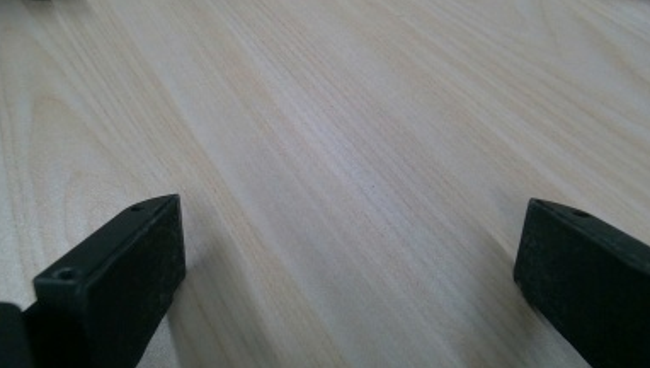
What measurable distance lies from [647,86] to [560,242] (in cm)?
10.0

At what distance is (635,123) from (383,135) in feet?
0.277

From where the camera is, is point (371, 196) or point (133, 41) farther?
point (133, 41)

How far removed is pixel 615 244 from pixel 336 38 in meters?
0.110

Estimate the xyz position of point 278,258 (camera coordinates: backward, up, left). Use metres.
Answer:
(-0.101, -0.020, 0.013)

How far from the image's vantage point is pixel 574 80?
134 mm

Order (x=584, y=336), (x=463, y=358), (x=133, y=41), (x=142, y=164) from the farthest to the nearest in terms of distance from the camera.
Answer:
1. (x=133, y=41)
2. (x=142, y=164)
3. (x=463, y=358)
4. (x=584, y=336)

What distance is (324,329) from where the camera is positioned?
9.3 cm

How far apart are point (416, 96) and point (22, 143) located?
0.131 meters

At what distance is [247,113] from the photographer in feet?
0.405

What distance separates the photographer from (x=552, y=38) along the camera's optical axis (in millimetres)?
144

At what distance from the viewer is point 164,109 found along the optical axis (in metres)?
0.124

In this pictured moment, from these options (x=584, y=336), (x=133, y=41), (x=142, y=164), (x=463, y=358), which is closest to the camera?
(x=584, y=336)

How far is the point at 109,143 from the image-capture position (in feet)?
0.383

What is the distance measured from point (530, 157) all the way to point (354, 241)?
0.063 m

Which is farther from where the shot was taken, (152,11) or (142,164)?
(152,11)

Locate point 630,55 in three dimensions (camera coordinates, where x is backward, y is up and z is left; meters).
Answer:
(-0.140, 0.048, -0.113)

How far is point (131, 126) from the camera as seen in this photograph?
0.120 meters

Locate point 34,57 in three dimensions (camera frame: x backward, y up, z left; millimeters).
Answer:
(-134, 48, 109)

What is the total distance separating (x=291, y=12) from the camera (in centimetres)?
14.7

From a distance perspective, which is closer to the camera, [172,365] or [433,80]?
[172,365]

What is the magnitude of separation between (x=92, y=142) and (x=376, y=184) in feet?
0.303

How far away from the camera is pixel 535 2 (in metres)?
0.153
